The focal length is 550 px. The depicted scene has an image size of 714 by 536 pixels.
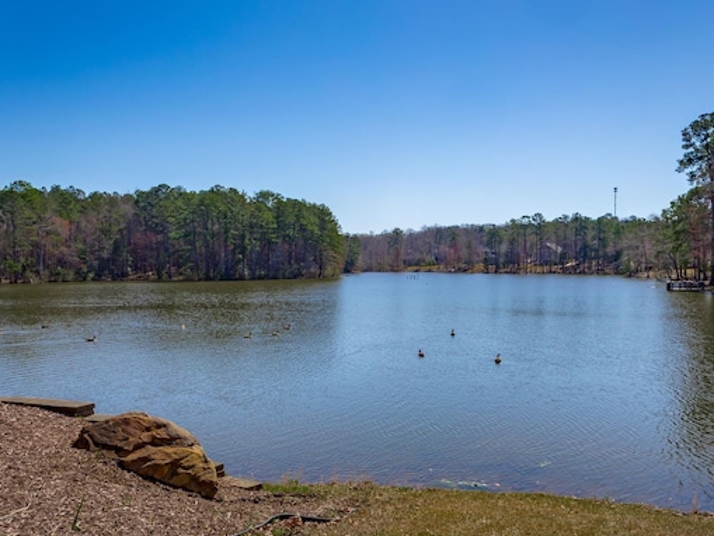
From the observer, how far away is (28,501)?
21.3ft

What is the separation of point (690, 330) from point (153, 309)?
39.6m

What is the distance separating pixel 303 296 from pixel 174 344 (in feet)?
112

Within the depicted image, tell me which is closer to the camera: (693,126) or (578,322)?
(578,322)

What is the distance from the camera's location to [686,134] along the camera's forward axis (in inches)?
2405

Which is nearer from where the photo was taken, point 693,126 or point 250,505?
point 250,505

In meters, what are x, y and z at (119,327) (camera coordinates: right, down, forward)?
(-15.20, 3.83, 35.14)

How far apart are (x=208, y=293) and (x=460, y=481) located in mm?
57348

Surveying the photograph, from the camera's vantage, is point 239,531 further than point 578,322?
No

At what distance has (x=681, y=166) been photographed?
61827 millimetres

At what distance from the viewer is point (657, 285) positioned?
7885 cm

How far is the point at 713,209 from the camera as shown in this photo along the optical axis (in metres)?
60.1

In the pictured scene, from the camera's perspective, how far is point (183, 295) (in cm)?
6245

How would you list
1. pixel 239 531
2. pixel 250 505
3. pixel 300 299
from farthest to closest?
1. pixel 300 299
2. pixel 250 505
3. pixel 239 531

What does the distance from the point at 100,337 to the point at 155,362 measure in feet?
30.3

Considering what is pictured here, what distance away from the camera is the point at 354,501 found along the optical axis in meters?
8.59

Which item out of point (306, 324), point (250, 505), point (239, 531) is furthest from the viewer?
point (306, 324)

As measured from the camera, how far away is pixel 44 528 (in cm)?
594

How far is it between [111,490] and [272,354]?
1862cm

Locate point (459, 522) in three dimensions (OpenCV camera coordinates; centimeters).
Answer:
(142, 354, 757)

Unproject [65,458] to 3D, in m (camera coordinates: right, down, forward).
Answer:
(-4.35, 2.84, 8.17)

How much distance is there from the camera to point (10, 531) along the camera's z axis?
5.79 metres

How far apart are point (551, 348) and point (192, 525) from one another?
950 inches
